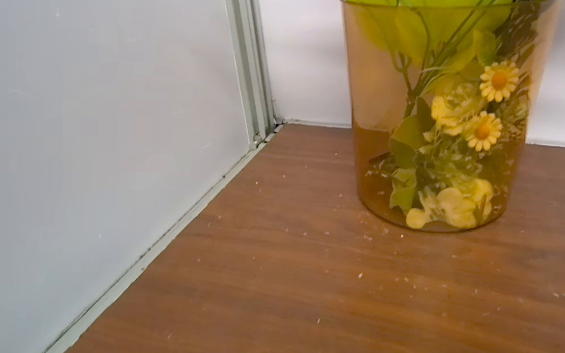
**Question:** In terms of depth, which comes first from the camera: the spot at pixel (205, 338) or the spot at pixel (93, 253)?
**Answer:** spot at pixel (205, 338)

**Question:** Pick the nearer of the spot at pixel (99, 35) and the spot at pixel (473, 101).
**Answer:** spot at pixel (473, 101)

**Question:** The spot at pixel (473, 101) and the spot at pixel (93, 253): distance in cm? A rough figure will do. Number only.
**Answer:** 32

**Question:** what's the real distance the spot at pixel (99, 35) to the spot at pixel (401, 245)
(Unit: cm) A rough figure will do. Number only.
**Answer:** 29

